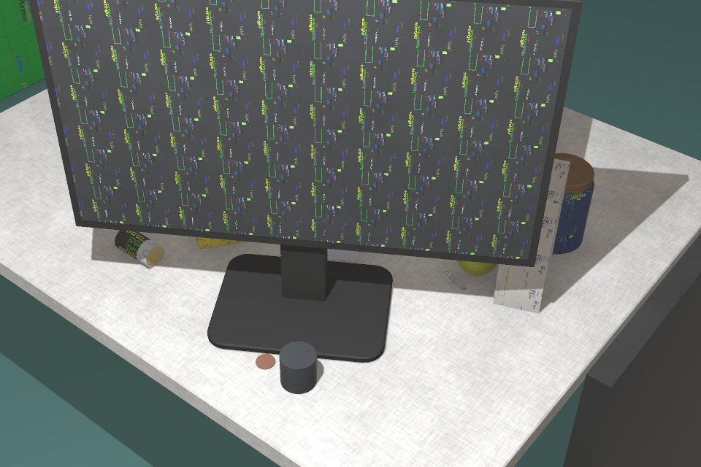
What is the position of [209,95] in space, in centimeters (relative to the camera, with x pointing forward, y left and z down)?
(108.2, 15.3, -15.0)

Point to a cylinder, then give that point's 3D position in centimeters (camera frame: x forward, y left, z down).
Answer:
(298, 367), at (114.5, 6.0, 15.3)

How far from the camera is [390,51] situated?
1022 millimetres

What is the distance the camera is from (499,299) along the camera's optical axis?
128.6 centimetres

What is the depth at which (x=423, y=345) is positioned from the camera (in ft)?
4.051

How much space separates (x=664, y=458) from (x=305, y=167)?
520 mm

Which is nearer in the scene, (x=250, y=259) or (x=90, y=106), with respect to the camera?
(x=90, y=106)

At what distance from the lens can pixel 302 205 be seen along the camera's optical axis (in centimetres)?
116.6

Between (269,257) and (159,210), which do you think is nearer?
(159,210)

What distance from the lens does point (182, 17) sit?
102.5cm

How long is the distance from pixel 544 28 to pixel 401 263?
45.5 cm

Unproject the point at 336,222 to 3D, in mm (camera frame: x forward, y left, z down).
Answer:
(1177, 17, -12)

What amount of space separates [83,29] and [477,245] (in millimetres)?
502

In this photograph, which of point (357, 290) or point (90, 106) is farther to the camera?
point (357, 290)

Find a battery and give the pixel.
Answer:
(139, 247)

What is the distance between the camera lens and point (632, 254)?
54.00 inches

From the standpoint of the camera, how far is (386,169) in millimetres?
1119

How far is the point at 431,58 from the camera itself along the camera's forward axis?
102.2cm

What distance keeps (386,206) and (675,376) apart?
1.244 feet
